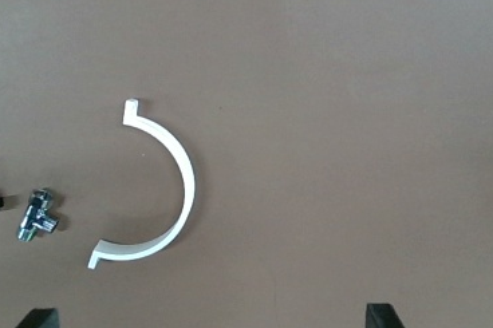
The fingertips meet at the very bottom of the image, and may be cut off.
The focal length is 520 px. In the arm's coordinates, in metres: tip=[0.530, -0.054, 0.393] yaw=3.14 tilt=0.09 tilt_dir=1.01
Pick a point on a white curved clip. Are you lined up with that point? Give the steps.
White curved clip: pixel (107, 251)
Where the gripper would land: (256, 118)
Error right in the image ≈ -0.168 m
Error up in the image ≈ -0.143 m
Image right, in the arm's axes = (cos(yaw), sin(yaw)) = (cos(3.14), sin(3.14)) = (-1.000, 0.002)
Image up, in the arm's axes = (-sin(yaw), cos(yaw)) = (-0.002, -1.000)
Move = error right × image right + error up × image up = -0.168 × (-1.000, 0.002) + (-0.143) × (-0.002, -1.000) = (0.168, 0.143) m
Target = tip + move = (0.530, -0.054) + (0.168, 0.143) = (0.698, 0.089) m
Distance to move = √(0.168² + 0.143²) = 0.221 m
Lined up (within 0.02 m)? 0.221 ≥ 0.02, so no
